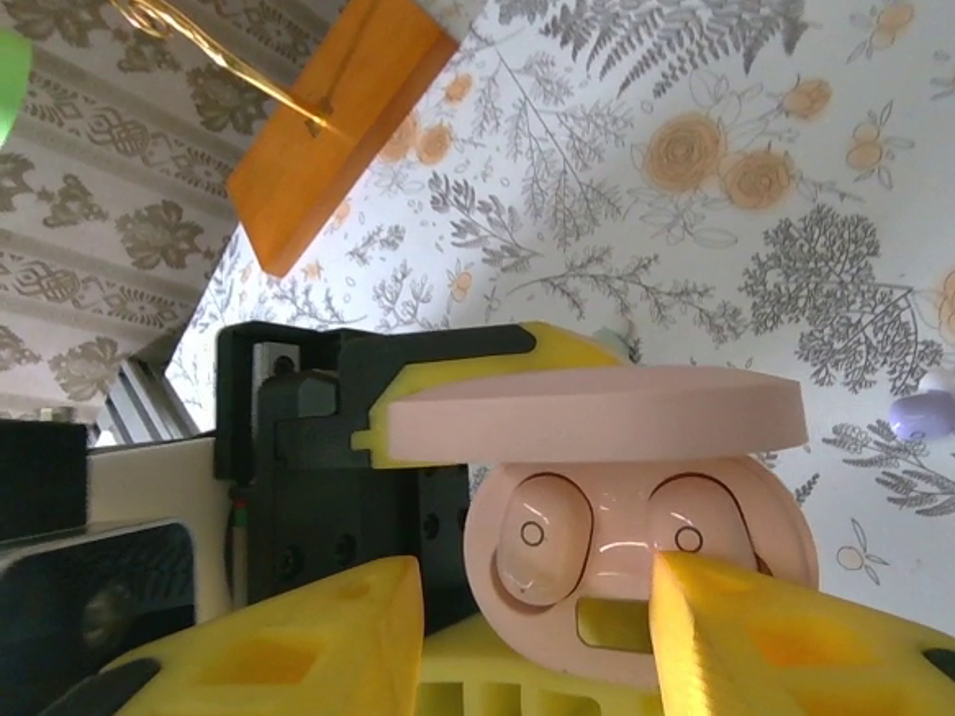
Q1. How far does the arm still need to advance before the fingertips are even with the lilac earbud at pixel 926,415 in cm? No need to be exact.
A1. About 11 centimeters.

Q2. Is the lilac earbud at pixel 926,415 right of the gripper or left of it?
A2. That's right.

